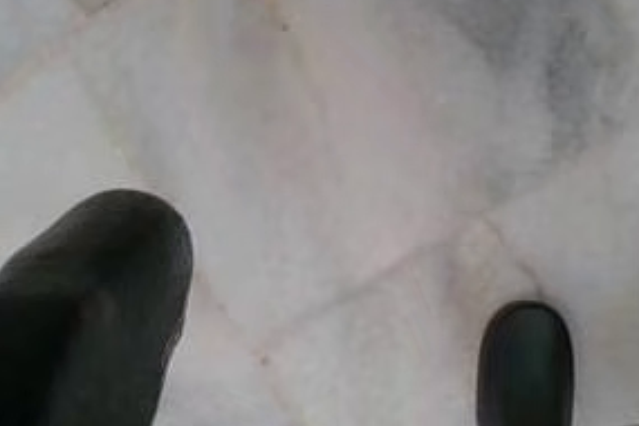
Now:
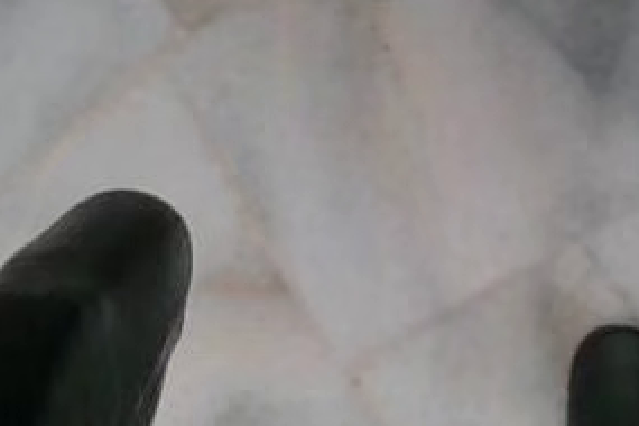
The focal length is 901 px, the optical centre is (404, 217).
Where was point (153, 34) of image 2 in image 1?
[51, 18]
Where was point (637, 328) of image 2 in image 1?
[545, 304]
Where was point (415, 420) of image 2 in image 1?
[324, 398]
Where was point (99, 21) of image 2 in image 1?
out of view
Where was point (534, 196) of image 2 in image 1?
[437, 173]
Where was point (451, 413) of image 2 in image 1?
[360, 391]
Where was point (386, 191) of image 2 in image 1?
[289, 172]
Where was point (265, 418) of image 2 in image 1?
[175, 399]
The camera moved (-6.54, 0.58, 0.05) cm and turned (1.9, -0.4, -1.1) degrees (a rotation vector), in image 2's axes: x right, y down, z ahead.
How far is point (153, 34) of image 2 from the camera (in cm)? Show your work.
Match in image 1: (51, 18)
Lens distortion: small
With the camera's turn undone = (51, 18) rotated by (-1.9, 0.4, 1.1) degrees = (64, 43)
Disparity in x = 64 − 153 = -89 px
Pixels from centre = 64 − 404 = -340 px
Depth = (focal length × move right − pixels from centre × move ahead) / disparity = (901 × (-6.54) − (-340) × 0.05) / (-89) = (-5892.54 − (-17)) / (-89) = -5875.54 / (-89) = 66.0 cm
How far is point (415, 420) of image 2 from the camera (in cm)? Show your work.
Match in image 1: (324, 398)
Lens distortion: small
With the camera's turn undone = (324, 398) rotated by (-1.9, 0.4, 1.1) degrees = (326, 428)
Disparity in x = 326 − 415 = -89 px
Pixels from centre = 326 − 404 = -78 px
Depth = (focal length × move right − pixels from centre × move ahead) / disparity = (901 × (-6.54) − (-78) × 0.05) / (-89) = (-5892.54 − (-3.9)) / (-89) = -5888.64 / (-89) = 66.2 cm
